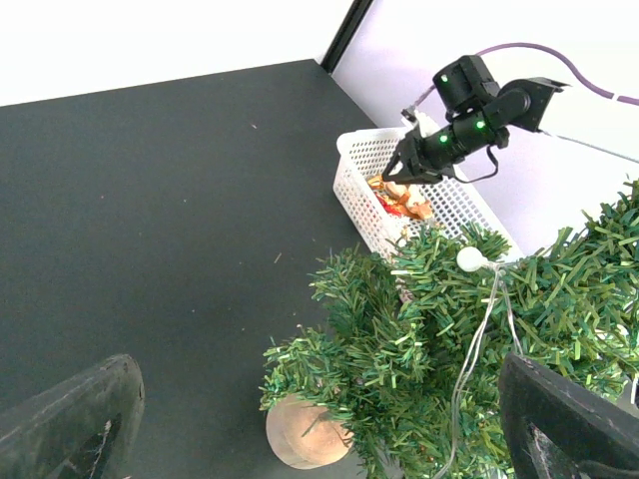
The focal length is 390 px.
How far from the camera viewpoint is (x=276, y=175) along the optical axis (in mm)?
684

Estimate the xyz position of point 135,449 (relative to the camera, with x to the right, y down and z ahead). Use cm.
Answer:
(-18.9, 21.0, 39.3)

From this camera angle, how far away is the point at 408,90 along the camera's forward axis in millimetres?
904

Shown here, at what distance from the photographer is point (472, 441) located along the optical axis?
22.6 cm

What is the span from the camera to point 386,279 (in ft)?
1.193

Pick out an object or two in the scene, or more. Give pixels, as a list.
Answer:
- lilac cable (529, 45)

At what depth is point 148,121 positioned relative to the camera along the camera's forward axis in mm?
621

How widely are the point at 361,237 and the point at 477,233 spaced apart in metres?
0.395

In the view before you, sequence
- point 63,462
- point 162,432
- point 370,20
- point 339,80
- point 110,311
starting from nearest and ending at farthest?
1. point 63,462
2. point 162,432
3. point 110,311
4. point 370,20
5. point 339,80

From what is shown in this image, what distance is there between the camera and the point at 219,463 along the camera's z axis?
16.50 inches

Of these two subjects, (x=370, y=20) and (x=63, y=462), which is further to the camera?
(x=370, y=20)

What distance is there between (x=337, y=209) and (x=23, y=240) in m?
0.459

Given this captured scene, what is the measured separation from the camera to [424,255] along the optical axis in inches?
9.83

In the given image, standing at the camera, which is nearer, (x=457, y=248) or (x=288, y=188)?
(x=457, y=248)

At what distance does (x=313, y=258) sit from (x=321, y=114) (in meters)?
0.372

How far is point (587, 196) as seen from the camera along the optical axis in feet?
2.499

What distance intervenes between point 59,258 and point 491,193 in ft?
2.685

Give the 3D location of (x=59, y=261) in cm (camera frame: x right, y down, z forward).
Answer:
(-30.7, 2.3, 45.5)
